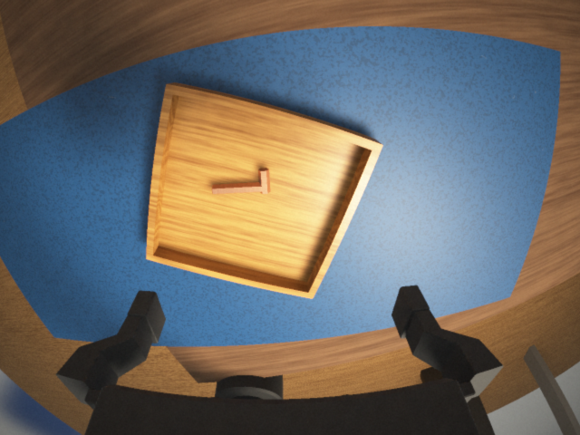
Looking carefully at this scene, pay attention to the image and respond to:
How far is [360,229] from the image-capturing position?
0.229m

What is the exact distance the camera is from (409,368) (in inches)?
77.61

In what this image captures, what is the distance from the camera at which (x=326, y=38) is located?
6.35 inches

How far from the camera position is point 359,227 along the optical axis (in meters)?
0.228

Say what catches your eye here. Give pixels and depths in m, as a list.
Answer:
- tray (252, 224): 0.219 m
- hex key (246, 187): 0.198 m

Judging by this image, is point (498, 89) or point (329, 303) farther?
point (329, 303)

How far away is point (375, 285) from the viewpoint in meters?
0.258

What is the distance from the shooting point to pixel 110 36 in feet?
0.486

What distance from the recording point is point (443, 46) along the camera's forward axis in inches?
6.38

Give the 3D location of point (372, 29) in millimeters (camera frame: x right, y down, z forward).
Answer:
(54, -120, 158)

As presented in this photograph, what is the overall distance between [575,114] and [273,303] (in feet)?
1.158

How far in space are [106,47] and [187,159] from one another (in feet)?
0.336

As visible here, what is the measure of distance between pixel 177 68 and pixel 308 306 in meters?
0.226

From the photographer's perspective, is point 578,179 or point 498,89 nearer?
point 498,89

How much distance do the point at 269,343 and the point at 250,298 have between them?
0.069 meters

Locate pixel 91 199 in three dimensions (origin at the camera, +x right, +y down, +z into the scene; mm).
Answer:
(-163, -15, 205)

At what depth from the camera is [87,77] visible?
160mm

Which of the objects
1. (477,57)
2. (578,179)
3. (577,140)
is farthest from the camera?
(578,179)
